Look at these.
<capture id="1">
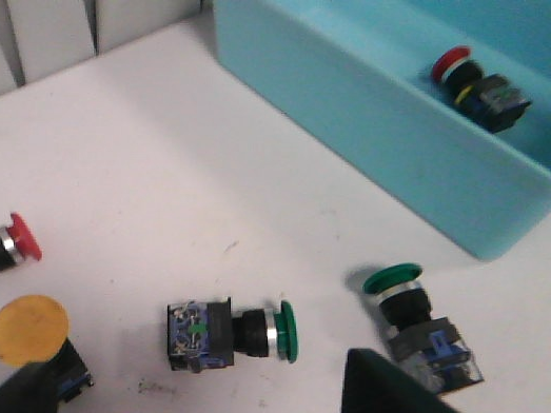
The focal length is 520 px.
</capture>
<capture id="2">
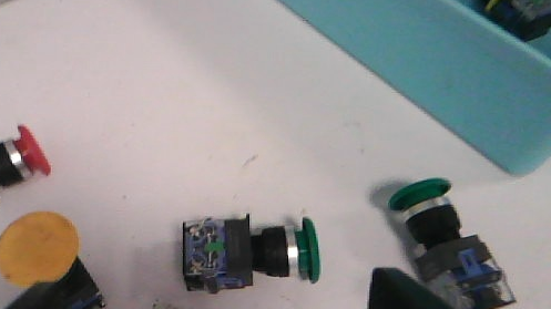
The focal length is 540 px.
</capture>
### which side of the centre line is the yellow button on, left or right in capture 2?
left

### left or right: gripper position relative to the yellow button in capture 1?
right

